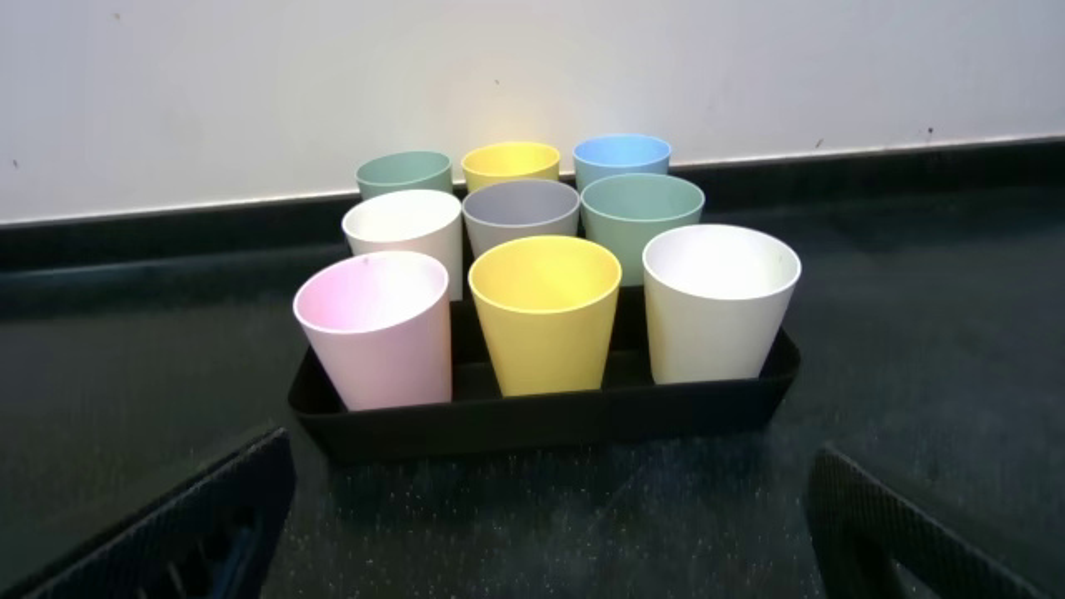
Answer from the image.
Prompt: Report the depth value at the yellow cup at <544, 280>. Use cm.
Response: 31.3

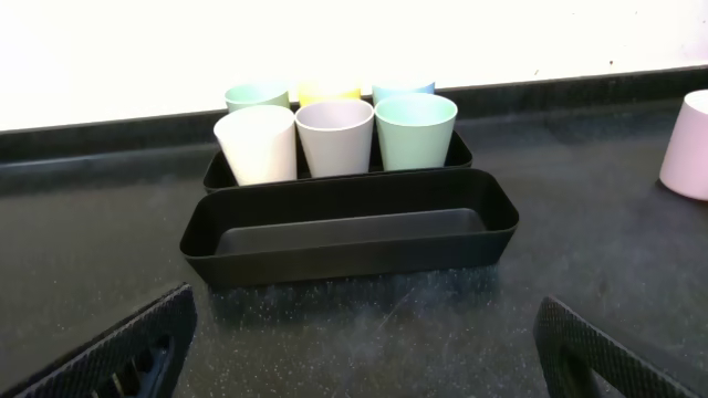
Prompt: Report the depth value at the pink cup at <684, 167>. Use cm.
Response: 33.6

